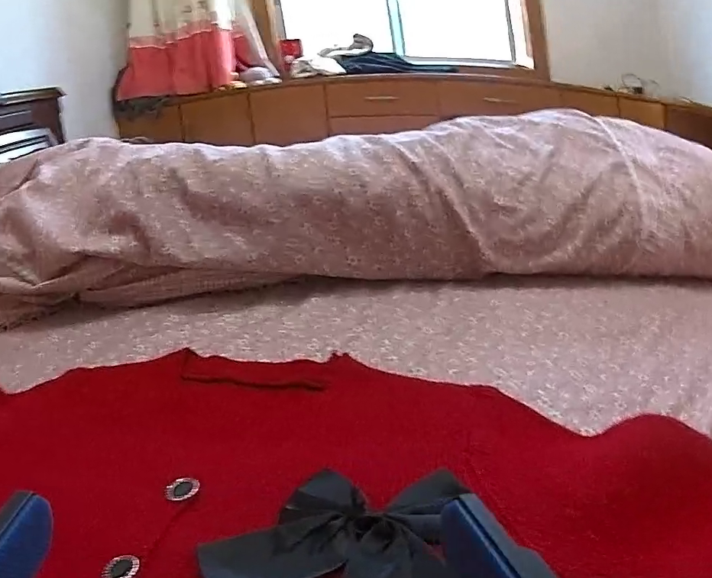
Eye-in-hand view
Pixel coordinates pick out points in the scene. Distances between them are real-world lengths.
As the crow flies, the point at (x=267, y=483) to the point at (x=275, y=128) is 2.177 m.
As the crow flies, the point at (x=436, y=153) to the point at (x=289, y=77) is 2.021 m.
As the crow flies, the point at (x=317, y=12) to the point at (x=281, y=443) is 2.781 m.
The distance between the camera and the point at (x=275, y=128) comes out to 2.219 m.
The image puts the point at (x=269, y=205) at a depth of 0.508 m.
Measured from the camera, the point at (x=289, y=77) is 2.288 m away.
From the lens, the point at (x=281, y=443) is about 0.311 m away.
